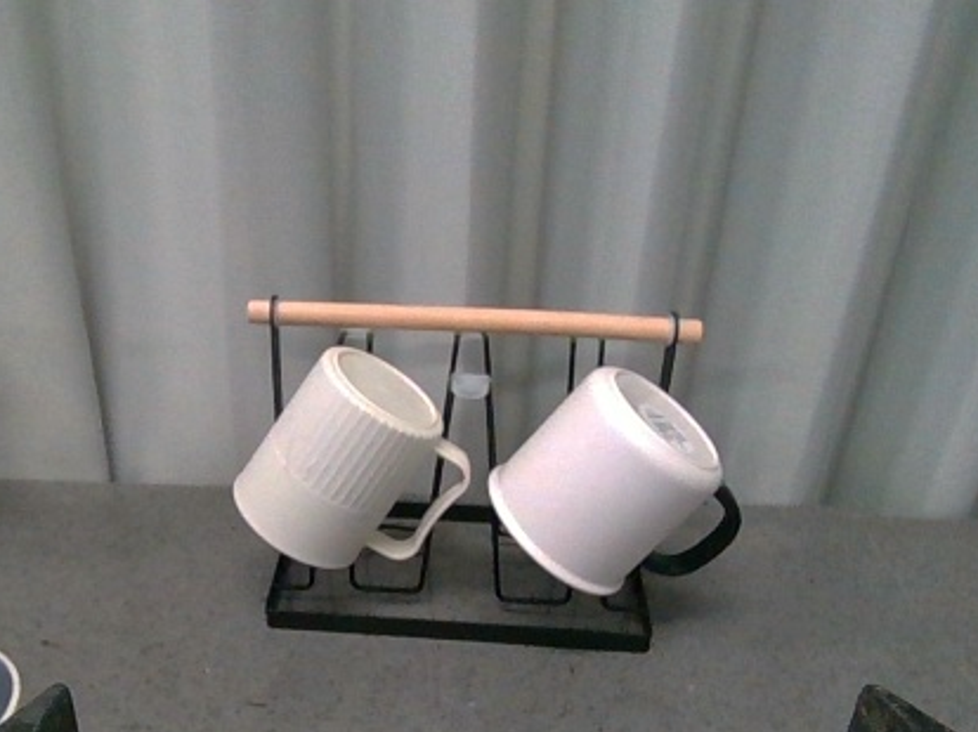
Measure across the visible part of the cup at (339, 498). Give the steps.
True size ≈ 11.2 cm
Edges: (297, 558), (417, 388)
Size in pixels = √((417 − 297)² + (558 − 388)²) = 208 px
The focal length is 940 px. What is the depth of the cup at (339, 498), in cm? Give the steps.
Distance = focal length × true size ÷ size in pixels = 940 × 11.2 ÷ 208 = 50.6 cm
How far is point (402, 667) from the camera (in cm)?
52.7
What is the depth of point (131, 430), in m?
0.695
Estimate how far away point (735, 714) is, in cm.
49.8
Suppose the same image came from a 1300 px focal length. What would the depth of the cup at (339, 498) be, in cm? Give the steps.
Distance = focal length × true size ÷ size in pixels = 1300 × 11.2 ÷ 208 = 70.0 cm
